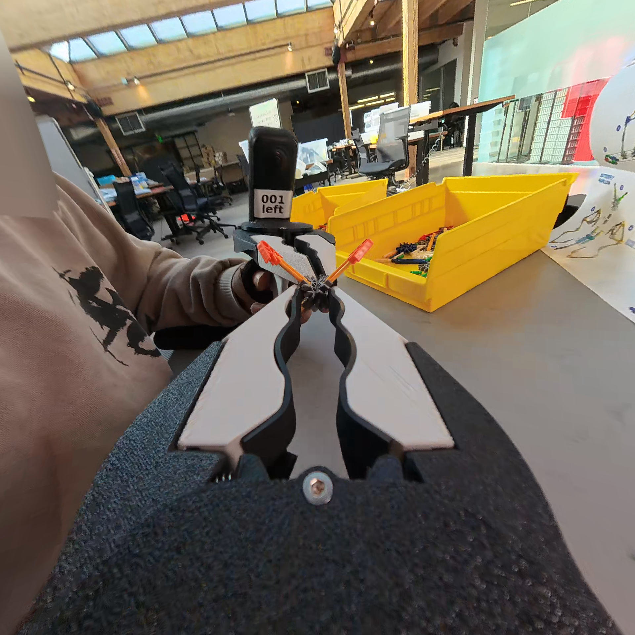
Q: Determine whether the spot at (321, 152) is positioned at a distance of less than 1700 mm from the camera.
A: No
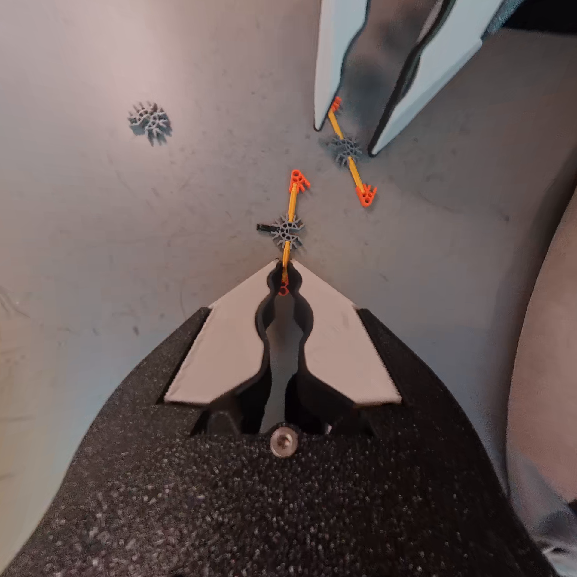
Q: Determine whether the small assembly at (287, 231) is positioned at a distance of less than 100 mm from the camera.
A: No
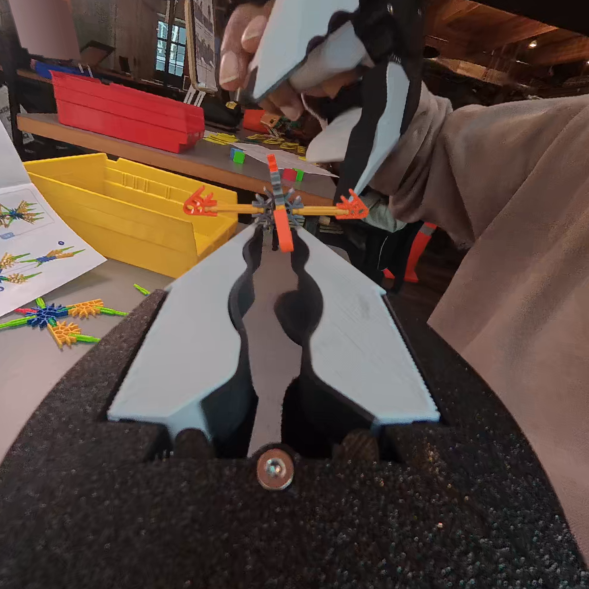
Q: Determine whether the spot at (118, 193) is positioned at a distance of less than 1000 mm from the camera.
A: Yes
